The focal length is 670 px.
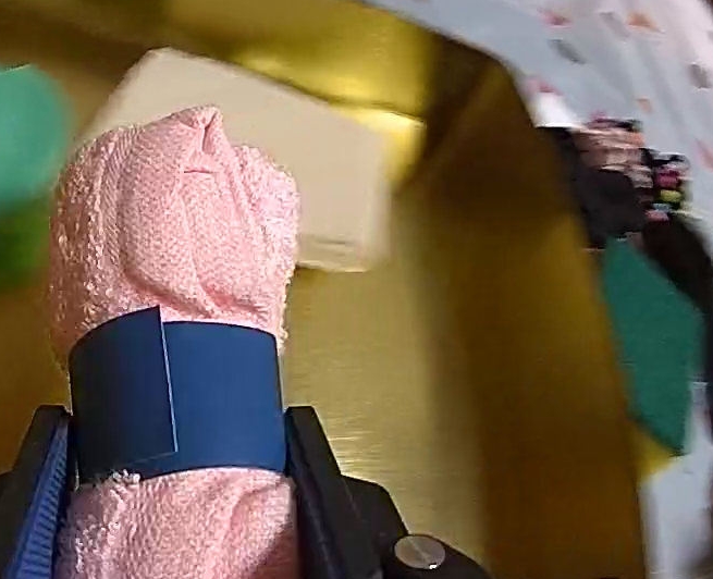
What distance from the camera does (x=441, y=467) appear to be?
0.741ft

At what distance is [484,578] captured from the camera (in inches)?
3.16

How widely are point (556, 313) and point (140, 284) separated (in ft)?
0.559

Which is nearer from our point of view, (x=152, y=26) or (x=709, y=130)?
(x=152, y=26)

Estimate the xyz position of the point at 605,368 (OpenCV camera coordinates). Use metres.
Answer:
(0.084, 0.026, 0.212)

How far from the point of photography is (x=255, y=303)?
0.396ft

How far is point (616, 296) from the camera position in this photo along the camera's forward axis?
28.1 cm

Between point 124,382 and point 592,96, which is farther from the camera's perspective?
point 592,96

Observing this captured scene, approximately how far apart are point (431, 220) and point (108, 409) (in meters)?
0.208

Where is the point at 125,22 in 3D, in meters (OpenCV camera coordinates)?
(-0.096, -0.116, 0.260)

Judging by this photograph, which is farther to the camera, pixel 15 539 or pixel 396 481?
pixel 396 481

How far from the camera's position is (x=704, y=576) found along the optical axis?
26.3cm

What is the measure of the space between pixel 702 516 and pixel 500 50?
0.313 m

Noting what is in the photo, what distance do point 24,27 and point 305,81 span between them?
128mm

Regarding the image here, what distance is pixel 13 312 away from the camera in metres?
0.182

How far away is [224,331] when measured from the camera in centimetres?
11.2

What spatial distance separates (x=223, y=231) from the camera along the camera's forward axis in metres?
0.123
